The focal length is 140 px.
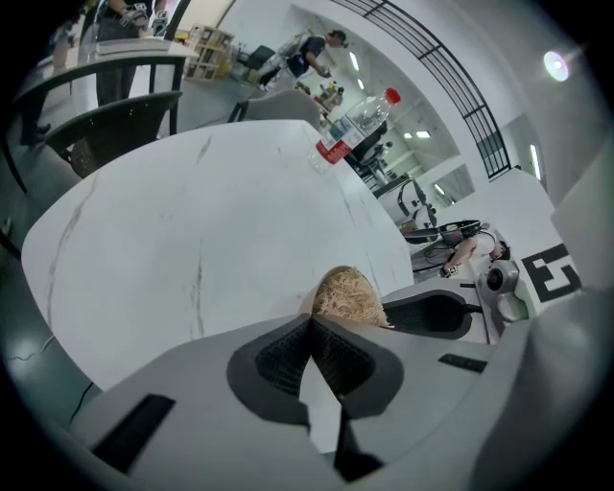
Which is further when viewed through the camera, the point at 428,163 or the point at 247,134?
the point at 428,163

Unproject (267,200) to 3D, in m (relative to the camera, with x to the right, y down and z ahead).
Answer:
(-0.056, -0.057, 0.184)

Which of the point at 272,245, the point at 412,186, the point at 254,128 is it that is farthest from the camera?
the point at 412,186

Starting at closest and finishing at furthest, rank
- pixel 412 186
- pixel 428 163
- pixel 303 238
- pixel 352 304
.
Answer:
1. pixel 352 304
2. pixel 303 238
3. pixel 412 186
4. pixel 428 163

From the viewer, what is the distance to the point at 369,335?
68 millimetres

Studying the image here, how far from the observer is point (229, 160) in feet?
0.548

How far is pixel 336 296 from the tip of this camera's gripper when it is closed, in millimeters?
22

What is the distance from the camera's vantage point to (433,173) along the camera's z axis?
2.482m

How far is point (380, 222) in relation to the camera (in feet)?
1.518

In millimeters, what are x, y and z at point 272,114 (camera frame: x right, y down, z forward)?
(-209, -741, 652)

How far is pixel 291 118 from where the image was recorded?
689 mm

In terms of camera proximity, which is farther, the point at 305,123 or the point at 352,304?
the point at 305,123

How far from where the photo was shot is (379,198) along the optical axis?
2.610m

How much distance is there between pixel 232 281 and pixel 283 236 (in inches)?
3.24

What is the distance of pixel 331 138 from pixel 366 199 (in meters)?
0.260

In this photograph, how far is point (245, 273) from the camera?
131mm

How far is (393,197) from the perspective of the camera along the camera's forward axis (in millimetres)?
2367

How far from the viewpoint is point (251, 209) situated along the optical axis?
0.538ft

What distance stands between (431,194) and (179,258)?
4.927m

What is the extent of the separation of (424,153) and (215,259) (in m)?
5.821

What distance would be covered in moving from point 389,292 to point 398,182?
284.2 cm

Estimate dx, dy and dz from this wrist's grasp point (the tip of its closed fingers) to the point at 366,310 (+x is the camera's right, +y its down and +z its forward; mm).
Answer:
(42, 6, 7)

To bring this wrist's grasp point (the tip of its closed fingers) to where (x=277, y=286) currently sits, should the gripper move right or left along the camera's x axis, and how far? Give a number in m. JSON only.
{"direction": "left", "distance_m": 0.042}

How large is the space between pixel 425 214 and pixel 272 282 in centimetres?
308.8

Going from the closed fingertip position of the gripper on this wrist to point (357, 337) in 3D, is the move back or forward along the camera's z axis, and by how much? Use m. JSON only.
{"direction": "back", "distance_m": 0.042}

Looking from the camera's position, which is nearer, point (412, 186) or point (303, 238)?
point (303, 238)

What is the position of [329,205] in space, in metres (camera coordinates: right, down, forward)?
(0.040, -0.076, 0.282)
